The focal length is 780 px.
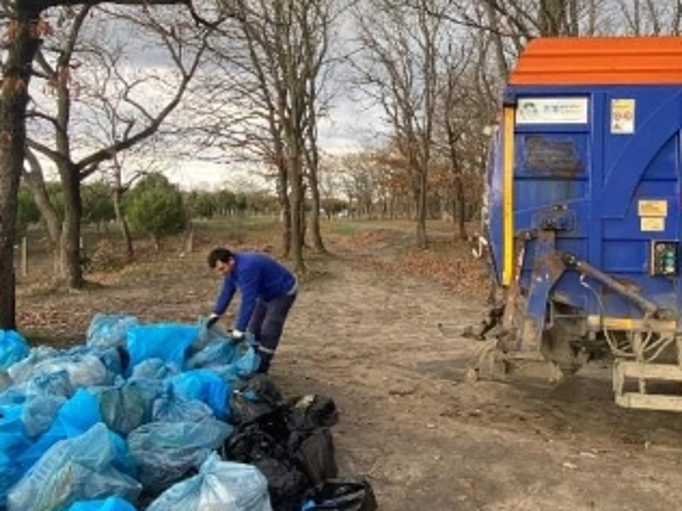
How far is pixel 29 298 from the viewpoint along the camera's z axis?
17565 millimetres

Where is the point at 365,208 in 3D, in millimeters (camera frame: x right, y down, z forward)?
(2690, -4795, 79406)

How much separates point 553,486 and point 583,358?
1.56 m

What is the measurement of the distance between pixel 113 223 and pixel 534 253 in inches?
1597

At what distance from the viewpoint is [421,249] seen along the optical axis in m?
30.9

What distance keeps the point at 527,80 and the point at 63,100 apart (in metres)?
15.6

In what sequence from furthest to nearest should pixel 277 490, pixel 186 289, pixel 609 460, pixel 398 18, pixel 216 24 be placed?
pixel 398 18 > pixel 186 289 > pixel 216 24 > pixel 609 460 > pixel 277 490

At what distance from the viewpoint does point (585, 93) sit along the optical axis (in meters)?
5.69

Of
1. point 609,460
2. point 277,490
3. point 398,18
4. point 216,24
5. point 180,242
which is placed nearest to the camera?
point 277,490

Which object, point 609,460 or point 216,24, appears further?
point 216,24

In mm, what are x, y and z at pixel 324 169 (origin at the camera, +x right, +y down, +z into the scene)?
(-1186, -7225, 66176)

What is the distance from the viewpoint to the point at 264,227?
156ft

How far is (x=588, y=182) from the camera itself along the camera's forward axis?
5.71m

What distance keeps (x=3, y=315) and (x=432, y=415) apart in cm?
575

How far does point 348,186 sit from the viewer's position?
76266 millimetres

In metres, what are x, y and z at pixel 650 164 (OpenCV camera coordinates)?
(2.28, -0.67, 5.58)

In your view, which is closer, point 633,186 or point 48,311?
point 633,186

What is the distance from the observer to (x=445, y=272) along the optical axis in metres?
22.4

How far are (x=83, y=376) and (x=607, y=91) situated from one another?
169 inches

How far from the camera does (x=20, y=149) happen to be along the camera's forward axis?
382 inches

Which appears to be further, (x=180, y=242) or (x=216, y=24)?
(x=180, y=242)

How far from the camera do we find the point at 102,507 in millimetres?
3502

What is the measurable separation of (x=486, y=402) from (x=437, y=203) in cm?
5617
